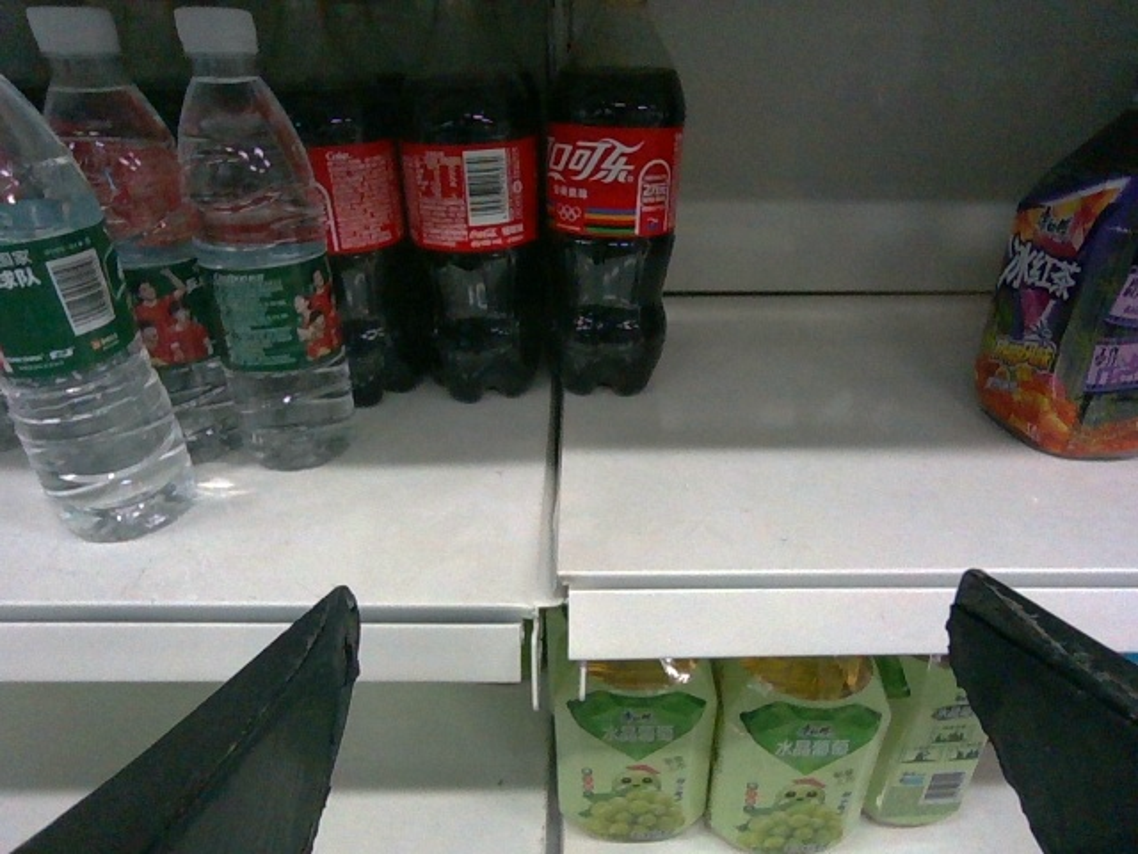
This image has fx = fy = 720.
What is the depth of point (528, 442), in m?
0.408
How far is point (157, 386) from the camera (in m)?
0.332
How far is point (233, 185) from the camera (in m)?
0.318
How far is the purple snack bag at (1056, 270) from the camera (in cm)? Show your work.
True size: about 15.1 cm
Edge pixels: (1056, 164), (1056, 454)
Size in the image = 454 - 164 = 290 px
Distance = focal length * true size / size in the image = 720 * 15.1 / 290 = 37.5 cm
